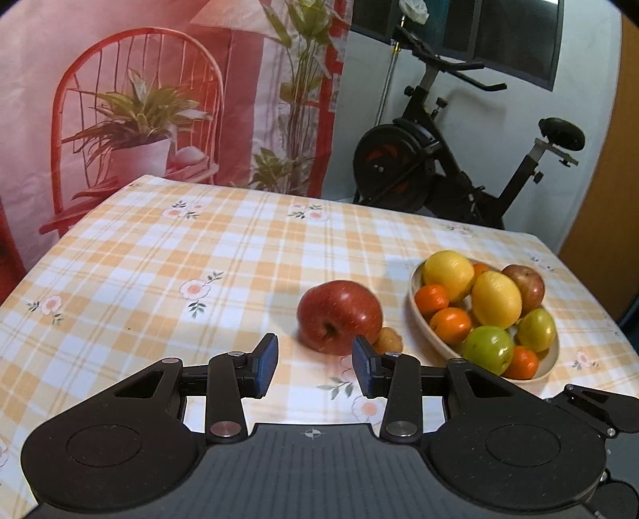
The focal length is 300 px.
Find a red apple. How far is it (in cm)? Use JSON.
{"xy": [338, 310], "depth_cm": 21.0}
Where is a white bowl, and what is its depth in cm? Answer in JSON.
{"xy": [442, 348], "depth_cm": 22.9}
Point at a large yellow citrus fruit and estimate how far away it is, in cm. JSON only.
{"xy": [449, 269], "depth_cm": 28.3}
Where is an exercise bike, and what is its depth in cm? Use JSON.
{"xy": [395, 157], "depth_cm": 130.1}
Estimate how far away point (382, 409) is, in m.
0.203
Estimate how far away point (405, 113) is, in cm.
120.8
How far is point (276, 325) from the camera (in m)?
0.260
